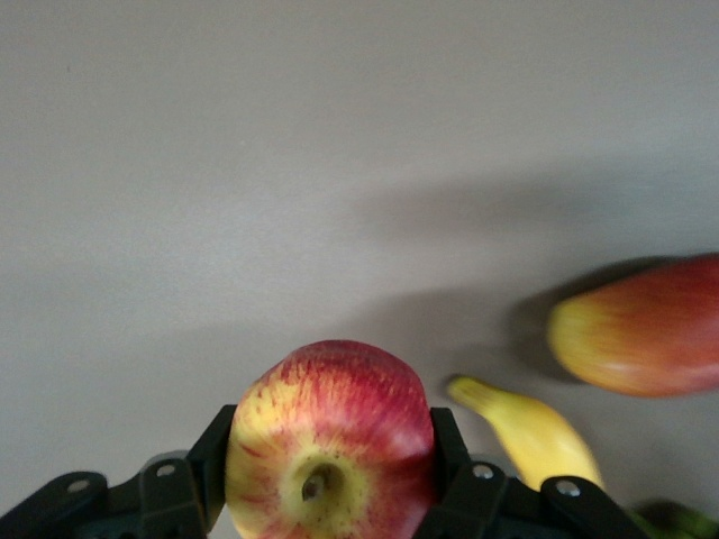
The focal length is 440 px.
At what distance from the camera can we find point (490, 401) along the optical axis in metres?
0.246

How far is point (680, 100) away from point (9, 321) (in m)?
0.435

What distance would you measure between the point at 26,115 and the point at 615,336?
14.39 inches

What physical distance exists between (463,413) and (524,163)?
0.154m

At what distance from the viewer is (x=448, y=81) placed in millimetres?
248

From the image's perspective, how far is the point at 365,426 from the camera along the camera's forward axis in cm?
12.7

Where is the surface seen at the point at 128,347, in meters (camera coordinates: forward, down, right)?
(0.285, 0.048, -0.154)

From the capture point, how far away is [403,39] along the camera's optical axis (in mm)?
248

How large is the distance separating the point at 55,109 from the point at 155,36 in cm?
8.0

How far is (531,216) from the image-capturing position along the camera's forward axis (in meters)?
0.250

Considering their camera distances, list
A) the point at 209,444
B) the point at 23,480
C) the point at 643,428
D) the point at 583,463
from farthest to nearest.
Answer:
the point at 23,480, the point at 643,428, the point at 583,463, the point at 209,444

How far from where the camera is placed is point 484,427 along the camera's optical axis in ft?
0.875

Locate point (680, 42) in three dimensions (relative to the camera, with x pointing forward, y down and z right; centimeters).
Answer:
(23.3, -12.5, 17.1)

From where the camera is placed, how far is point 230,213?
0.268m

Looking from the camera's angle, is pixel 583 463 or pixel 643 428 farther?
pixel 643 428

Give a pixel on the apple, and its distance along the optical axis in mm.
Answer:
[331,441], 126 mm

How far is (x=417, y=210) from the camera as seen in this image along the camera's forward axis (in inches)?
10.12

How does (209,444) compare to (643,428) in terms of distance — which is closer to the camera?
(209,444)
